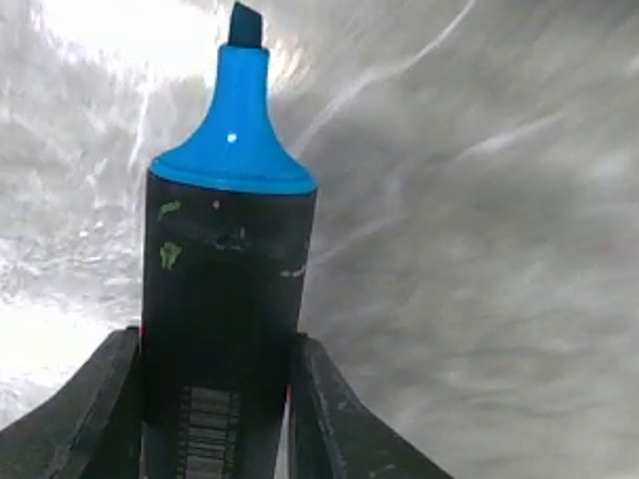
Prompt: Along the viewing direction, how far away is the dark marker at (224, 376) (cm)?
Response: 13.7 cm

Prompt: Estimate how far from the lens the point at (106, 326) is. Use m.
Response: 0.217 m

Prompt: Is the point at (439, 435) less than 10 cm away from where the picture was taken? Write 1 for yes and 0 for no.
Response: 0

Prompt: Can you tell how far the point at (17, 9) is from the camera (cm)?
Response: 20.4 cm

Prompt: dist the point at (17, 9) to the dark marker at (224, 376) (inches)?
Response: 4.8 in

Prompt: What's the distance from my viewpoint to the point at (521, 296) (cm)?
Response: 22.7 cm

